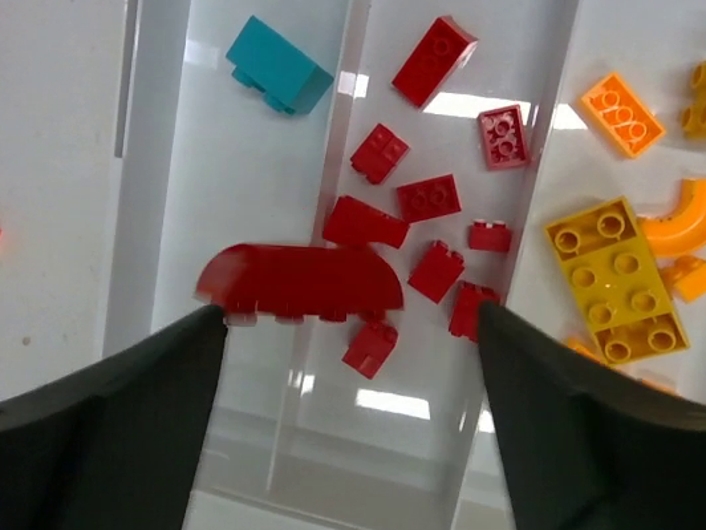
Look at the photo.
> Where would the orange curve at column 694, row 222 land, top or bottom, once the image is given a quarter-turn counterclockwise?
top
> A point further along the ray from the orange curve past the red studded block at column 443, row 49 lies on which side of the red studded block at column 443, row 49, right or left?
left
